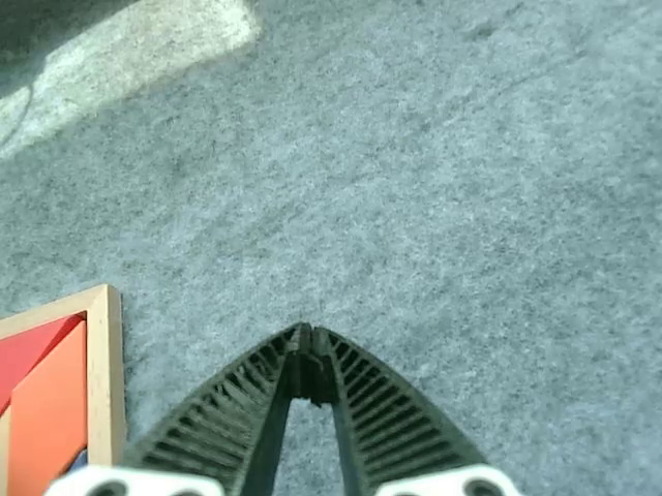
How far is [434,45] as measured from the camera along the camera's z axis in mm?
215

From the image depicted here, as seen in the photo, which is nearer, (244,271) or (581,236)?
(581,236)

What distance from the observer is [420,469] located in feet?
0.26

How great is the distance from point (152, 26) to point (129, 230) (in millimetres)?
134

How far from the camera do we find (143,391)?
17.6 cm

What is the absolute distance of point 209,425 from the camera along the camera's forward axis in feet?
0.29

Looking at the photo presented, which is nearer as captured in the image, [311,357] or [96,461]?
[311,357]

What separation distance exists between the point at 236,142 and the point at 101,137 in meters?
0.07

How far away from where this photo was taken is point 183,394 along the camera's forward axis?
171 mm

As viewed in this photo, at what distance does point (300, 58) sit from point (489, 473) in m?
0.21

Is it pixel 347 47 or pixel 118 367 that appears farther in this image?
pixel 347 47

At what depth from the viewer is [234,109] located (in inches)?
9.01

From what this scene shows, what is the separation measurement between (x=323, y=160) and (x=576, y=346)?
12.2cm

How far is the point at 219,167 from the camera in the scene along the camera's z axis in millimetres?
216

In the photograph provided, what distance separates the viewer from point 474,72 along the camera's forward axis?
20.4cm

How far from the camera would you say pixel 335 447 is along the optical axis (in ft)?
0.50

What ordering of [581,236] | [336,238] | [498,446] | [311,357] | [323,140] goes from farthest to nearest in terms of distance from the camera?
1. [323,140]
2. [336,238]
3. [581,236]
4. [498,446]
5. [311,357]

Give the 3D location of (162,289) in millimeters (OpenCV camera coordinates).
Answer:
(-74, 17, 194)

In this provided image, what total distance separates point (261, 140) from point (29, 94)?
155mm

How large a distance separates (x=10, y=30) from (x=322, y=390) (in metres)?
0.33

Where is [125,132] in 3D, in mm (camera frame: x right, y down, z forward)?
(-109, -59, 237)

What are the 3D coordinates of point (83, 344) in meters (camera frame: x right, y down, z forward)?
(-0.100, 0.037, 0.182)

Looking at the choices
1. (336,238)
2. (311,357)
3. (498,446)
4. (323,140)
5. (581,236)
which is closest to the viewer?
(311,357)
